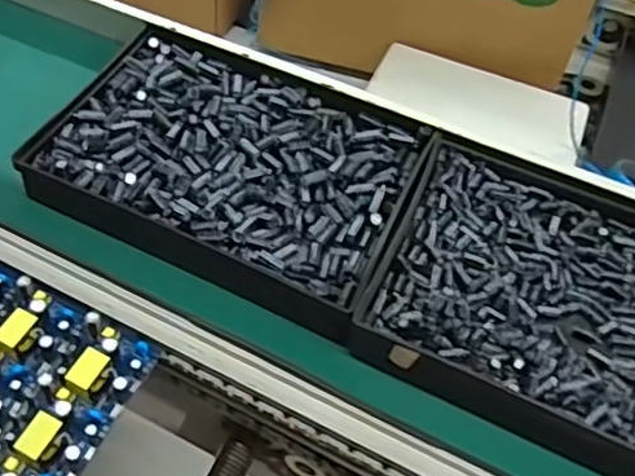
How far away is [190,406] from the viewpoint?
1.675ft

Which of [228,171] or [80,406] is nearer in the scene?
[80,406]

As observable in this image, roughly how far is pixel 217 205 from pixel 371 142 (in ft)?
0.374

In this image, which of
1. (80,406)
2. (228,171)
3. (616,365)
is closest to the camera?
(80,406)

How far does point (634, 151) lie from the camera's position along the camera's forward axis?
28.57 inches

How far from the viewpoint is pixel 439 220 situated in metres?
0.465

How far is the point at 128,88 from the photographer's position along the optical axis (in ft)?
1.618

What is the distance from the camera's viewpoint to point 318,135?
1.619 ft

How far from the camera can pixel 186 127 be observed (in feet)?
1.596

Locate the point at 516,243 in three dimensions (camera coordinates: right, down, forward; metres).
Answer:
(0.119, 0.002, 0.469)

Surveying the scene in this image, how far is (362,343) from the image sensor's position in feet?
1.339

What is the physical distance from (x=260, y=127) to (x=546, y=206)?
0.190 meters

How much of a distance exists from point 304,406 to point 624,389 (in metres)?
0.167

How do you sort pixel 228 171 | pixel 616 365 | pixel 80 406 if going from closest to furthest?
pixel 80 406 < pixel 616 365 < pixel 228 171

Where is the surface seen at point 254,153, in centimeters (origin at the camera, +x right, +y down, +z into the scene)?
(-4.4, -5.7, 48.1)

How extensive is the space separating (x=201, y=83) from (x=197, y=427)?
0.783 feet

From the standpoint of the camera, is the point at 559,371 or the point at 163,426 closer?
the point at 559,371

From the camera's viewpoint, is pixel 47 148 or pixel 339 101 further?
pixel 339 101

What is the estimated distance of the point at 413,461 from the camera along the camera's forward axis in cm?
40.6

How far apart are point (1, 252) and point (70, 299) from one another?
49 mm

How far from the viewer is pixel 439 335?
16.03 inches

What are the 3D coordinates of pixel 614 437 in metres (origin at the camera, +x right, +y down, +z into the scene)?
(0.140, 0.094, 0.384)

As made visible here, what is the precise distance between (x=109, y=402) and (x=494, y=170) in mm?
281
